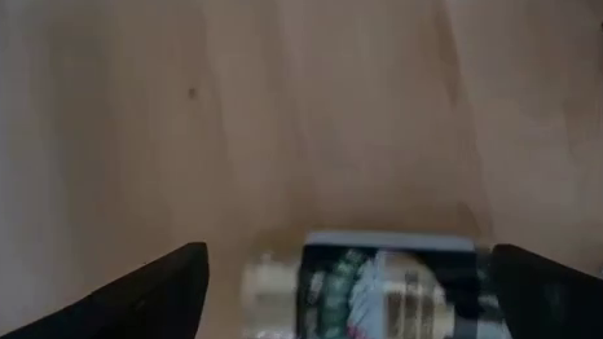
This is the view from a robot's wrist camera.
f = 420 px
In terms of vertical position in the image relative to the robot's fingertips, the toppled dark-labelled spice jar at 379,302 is further down.
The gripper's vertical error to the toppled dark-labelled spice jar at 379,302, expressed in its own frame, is 4.2cm down.
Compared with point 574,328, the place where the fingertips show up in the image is higher.
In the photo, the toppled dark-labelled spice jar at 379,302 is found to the right of the gripper.
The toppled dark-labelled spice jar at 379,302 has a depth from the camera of 16.4cm.
